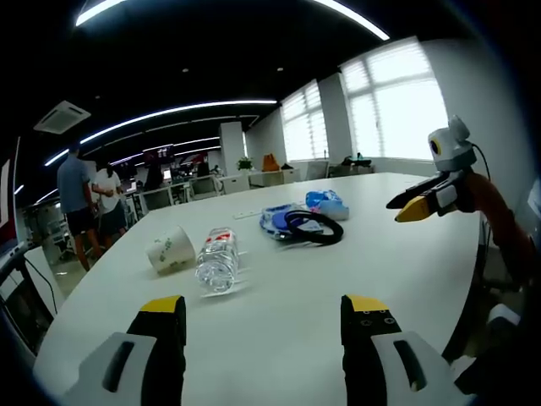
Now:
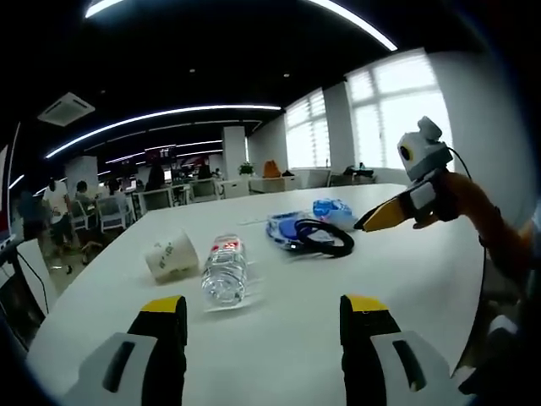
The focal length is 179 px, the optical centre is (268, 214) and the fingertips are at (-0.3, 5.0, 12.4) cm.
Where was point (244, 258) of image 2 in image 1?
[235, 248]
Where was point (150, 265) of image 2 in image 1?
[151, 259]
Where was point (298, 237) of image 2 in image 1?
[288, 227]
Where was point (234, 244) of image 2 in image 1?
[226, 236]
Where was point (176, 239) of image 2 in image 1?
[174, 235]
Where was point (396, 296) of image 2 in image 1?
[383, 284]
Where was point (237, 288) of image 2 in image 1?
[228, 275]
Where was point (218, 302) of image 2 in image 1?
[212, 288]
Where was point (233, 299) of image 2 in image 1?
[225, 285]
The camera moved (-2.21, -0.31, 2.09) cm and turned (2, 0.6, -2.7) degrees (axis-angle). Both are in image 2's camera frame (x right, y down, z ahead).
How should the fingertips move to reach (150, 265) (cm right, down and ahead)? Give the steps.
Same point in image 1: (151, 259)
Lens distortion: too large to triangulate
Estimated depth ≈ 23.6 cm
Right of the camera ≈ -19.2 cm
Down from the camera ≈ 8.2 cm
Offset = (right, down, depth) − fingertips = (-19.2, 8.2, 23.6) − (-0.3, 5.0, 12.4) = (-18.9, 3.2, 11.2) cm
Would the fingertips close on that exact spot? no
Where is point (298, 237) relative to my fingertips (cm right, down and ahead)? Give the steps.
Same point in image 1: (288, 227)
Lens distortion: small
With the camera's turn undone = (288, 227) rotated by (-2, -0.6, 2.7) degrees = (285, 234)
Disparity in x = 285 − 298 = -13 px
Pixels from centre = 285 − 268 = 17 px
Depth = (focal length × move right − pixels from centre × move ahead) / disparity = (179 × (-2.21) − 17 × 2.09) / (-13) = (-395.59 − 35.53) / (-13) = -431.12 / (-13) = 33.2 cm
Right of the camera ≈ 5.7 cm
Down from the camera ≈ 4.2 cm
Offset = (right, down, depth) − fingertips = (5.7, 4.2, 33.2) − (-0.3, 5.0, 12.4) = (6.0, -0.8, 20.8) cm
Would the fingertips close on that exact spot? no
